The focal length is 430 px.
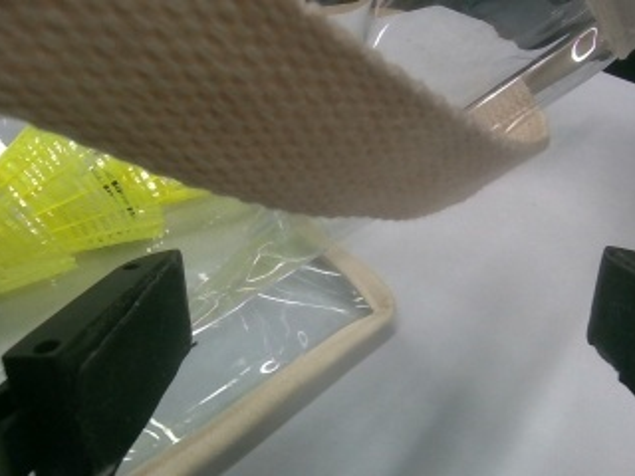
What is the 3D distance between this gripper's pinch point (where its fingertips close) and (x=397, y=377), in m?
0.067

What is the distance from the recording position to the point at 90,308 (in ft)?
0.225

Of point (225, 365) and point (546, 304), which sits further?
point (546, 304)

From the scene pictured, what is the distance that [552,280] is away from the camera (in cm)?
21.1

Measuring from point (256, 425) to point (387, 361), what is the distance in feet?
0.181

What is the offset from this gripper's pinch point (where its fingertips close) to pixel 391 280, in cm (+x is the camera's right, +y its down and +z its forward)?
(1.7, 1.3, 8.5)

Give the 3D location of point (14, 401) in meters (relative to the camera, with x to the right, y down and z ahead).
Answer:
(-0.040, 0.022, 0.059)

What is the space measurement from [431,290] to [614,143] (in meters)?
0.280

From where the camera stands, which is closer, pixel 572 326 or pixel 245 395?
pixel 245 395

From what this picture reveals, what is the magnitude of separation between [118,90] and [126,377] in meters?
0.046

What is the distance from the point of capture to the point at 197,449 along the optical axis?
12.3 centimetres

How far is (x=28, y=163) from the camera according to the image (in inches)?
6.38

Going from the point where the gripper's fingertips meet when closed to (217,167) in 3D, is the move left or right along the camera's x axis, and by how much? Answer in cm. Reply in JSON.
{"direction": "left", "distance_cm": 2.9}

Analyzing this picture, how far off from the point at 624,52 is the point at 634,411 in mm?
138

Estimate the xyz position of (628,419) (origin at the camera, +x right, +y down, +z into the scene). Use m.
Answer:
(0.120, 0.070, 0.158)

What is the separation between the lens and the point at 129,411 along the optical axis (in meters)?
0.071

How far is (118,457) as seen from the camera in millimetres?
67

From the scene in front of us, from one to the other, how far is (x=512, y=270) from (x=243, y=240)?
13.4cm

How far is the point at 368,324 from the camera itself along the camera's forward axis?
6.49 inches

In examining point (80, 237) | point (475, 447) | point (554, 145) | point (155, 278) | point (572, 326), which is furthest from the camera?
point (554, 145)

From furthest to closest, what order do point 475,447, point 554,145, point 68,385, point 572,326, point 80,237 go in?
point 554,145
point 572,326
point 80,237
point 475,447
point 68,385

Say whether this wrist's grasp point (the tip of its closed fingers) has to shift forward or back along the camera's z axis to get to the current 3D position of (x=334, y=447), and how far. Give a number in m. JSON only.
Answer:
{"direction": "forward", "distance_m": 0.025}

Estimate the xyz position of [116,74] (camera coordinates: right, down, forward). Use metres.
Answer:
(-0.019, -0.016, 0.042)

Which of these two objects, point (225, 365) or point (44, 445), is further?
point (225, 365)

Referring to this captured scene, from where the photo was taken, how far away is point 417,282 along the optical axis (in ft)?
0.648

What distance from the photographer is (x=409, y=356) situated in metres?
0.167
